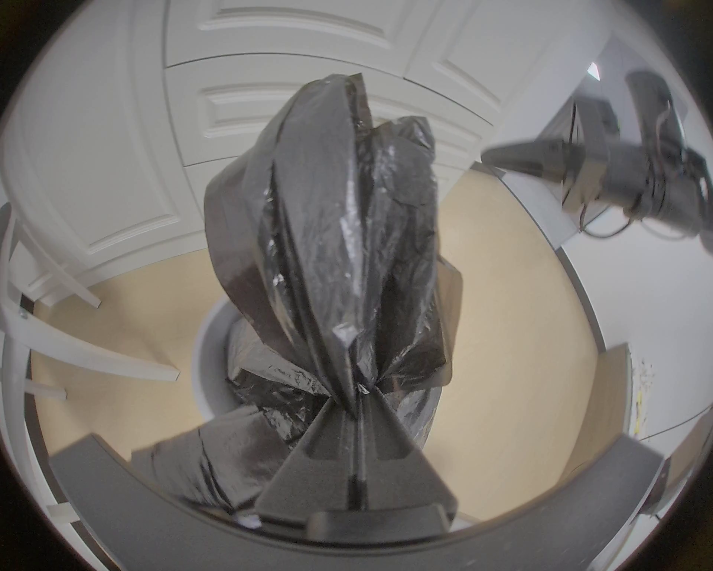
Which one is more distant from the lens: pixel (479, 357) or pixel (186, 256)? Answer in JSON.
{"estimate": "pixel (479, 357)"}
Pixel (465, 227) or pixel (457, 135): which one is farther away from the camera? Answer in JSON.
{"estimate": "pixel (465, 227)"}
i need the depth for pixel (189, 385)
Give it in millimetres. Answer in JSON.
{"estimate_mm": 308}
How far from pixel (189, 385) is pixel (468, 158)? Give it in millimetres. Answer in JSON.
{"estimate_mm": 993}
distance from camera to pixel (459, 450)? Give it in millimetres. Answer in JSON.
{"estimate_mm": 400}
Kindly provide the distance between pixel (457, 135) and pixel (479, 357). Give it in millimetres. Answer in JSON.
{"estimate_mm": 683}
